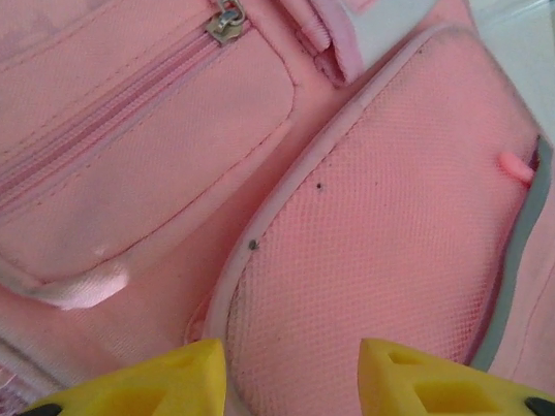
estimated 3D distance, point (284, 16) to point (247, 77) (mm):
34
point (337, 4) → point (118, 109) length (mm):
96
point (91, 248) z-depth (mm):
107
